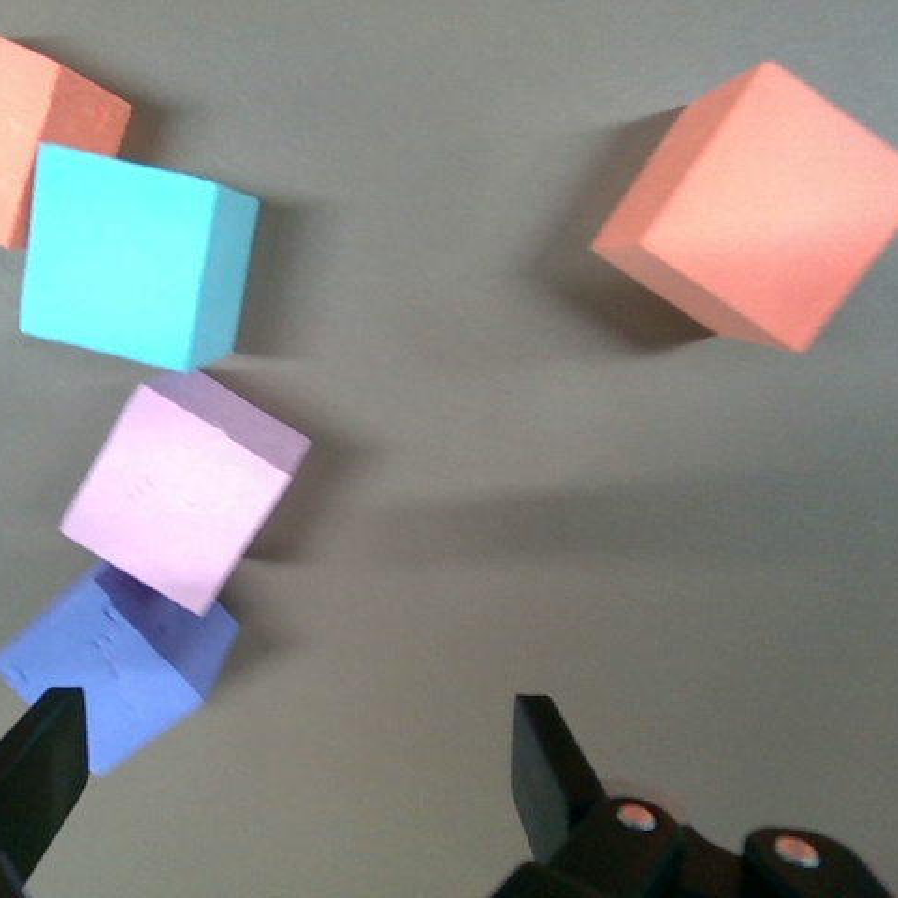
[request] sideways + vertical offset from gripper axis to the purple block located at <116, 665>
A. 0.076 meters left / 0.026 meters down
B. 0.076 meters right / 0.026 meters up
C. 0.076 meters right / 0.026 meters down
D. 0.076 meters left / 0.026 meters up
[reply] A
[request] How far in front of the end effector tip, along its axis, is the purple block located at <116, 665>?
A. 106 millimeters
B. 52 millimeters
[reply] A
